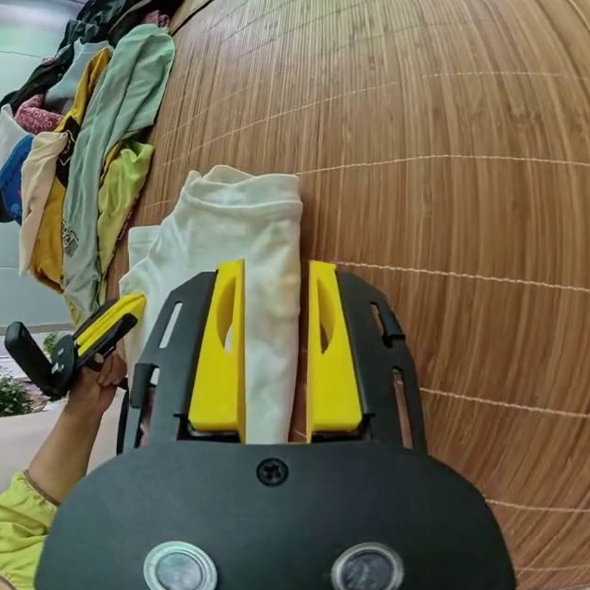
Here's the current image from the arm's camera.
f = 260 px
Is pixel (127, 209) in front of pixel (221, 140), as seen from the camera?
No
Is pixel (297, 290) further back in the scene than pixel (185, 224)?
No
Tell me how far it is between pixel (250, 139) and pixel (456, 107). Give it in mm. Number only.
164
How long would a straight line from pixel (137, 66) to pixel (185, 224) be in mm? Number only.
384
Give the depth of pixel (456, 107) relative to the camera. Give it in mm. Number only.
104
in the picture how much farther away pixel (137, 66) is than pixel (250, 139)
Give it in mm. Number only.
88
